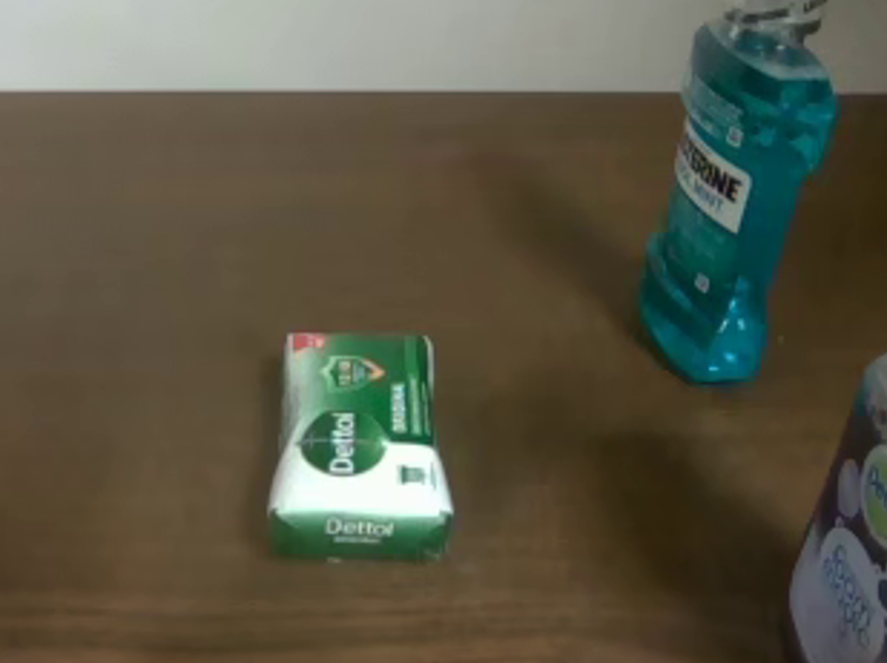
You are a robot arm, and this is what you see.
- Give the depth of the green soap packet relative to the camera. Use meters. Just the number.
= 0.284
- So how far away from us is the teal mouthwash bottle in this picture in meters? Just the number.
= 0.328
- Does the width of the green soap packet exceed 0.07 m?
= nope
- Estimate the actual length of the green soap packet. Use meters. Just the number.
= 0.079
